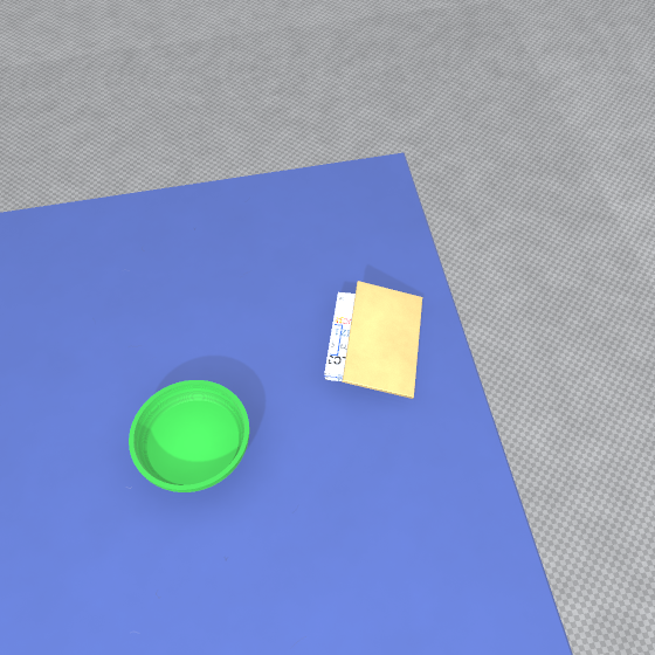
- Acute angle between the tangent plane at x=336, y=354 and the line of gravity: 90°
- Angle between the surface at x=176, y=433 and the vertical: 90°
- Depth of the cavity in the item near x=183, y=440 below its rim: 1.9cm
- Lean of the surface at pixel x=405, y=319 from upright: 75°
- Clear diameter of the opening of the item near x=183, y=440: 10.1cm
